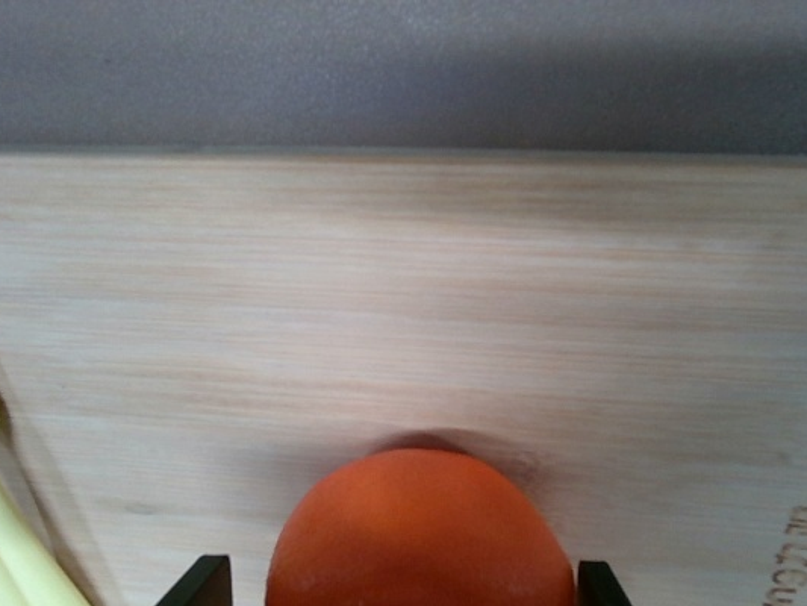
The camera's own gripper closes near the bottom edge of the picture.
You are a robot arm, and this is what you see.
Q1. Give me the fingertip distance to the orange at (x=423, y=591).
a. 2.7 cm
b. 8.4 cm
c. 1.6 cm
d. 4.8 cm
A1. d

